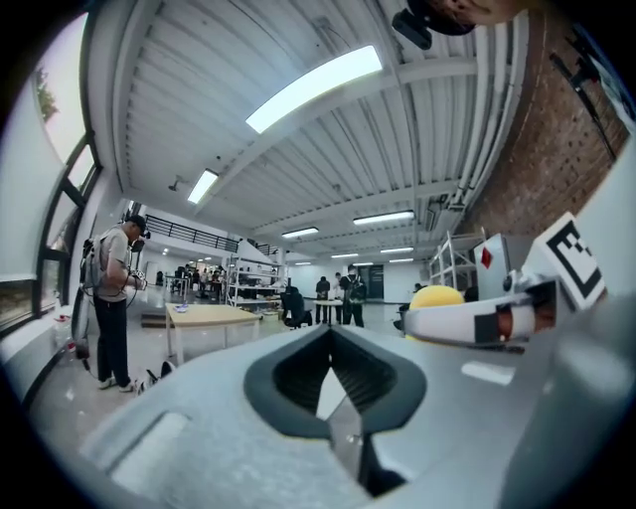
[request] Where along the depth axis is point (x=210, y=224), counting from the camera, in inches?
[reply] Roughly 126.2 in from the viewpoint.
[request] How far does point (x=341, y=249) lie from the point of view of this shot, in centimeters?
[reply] About 464.7 cm.
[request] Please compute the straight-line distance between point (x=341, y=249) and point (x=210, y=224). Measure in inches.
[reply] Close to 147.5 in.
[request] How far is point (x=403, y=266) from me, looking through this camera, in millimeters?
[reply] It's 4495 mm away.
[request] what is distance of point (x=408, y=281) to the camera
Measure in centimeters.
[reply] The depth is 438.4 cm.
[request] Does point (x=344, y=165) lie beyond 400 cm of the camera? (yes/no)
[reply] no
